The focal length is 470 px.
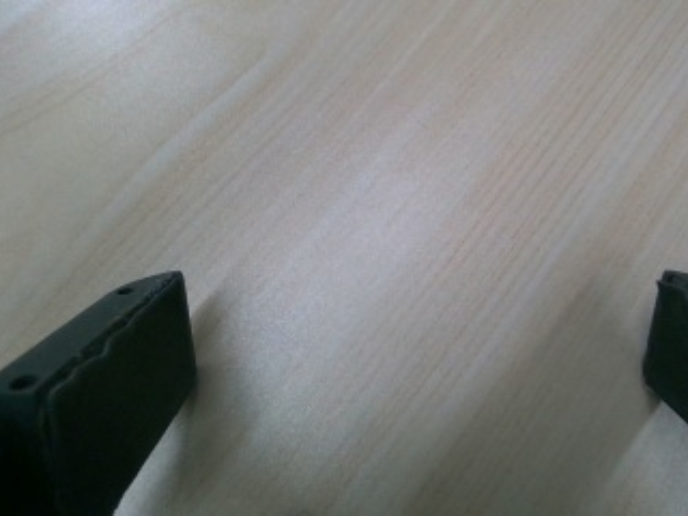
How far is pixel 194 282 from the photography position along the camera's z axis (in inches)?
4.01

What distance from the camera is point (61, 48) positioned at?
126 millimetres

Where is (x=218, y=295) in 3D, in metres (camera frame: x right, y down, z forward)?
(-0.027, 0.008, 0.101)

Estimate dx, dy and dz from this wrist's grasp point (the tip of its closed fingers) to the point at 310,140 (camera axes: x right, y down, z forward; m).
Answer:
(-0.025, -0.035, 0.001)

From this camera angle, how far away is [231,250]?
0.104 metres

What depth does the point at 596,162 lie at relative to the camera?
0.108m

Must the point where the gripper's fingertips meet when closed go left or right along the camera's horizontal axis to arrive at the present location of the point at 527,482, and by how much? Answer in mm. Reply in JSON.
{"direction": "right", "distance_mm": 17}

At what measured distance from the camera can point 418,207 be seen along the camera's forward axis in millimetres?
106

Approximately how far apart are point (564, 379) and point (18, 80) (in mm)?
149

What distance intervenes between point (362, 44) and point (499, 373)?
0.089m

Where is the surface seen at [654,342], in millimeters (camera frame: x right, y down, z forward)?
(56, 15, 80)

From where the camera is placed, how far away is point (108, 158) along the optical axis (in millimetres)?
114

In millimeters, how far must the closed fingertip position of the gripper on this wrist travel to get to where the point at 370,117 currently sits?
43

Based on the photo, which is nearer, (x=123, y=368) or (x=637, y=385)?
(x=123, y=368)

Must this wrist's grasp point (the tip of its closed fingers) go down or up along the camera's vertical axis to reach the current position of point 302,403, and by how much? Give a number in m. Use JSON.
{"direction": "down", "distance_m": 0.022}

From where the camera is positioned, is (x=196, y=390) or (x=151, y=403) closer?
(x=151, y=403)

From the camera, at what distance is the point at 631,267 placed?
0.323 feet

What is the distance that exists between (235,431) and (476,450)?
47 mm

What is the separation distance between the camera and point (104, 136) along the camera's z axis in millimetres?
116

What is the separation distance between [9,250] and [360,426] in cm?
8.6

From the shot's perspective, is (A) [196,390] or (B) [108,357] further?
(A) [196,390]

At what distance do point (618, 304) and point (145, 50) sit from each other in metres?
0.131

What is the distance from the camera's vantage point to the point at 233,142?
0.114 meters

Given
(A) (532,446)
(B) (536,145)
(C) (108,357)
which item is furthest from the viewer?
(B) (536,145)

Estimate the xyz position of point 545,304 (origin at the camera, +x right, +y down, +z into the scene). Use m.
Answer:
(0.043, 0.010, 0.097)

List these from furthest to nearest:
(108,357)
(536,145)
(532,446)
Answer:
(536,145)
(532,446)
(108,357)

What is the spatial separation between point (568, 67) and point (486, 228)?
0.052 m
